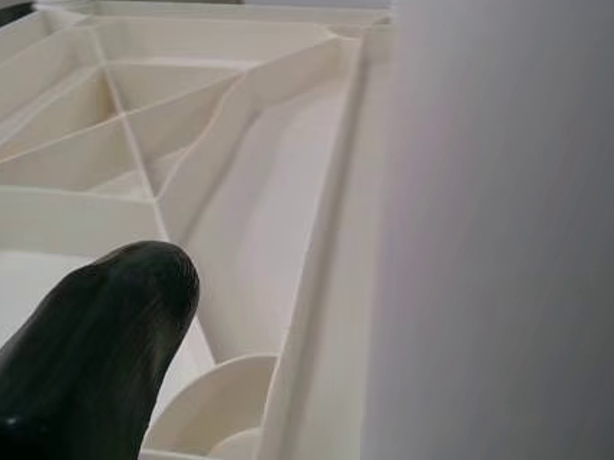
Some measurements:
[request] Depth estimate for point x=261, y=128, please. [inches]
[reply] 13.4 in.
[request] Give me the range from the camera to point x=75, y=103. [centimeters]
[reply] 34.1 cm.
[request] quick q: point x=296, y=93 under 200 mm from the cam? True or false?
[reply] False.
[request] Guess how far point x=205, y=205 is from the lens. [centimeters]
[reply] 26.1 cm.
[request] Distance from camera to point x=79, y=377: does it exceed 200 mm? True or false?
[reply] False.
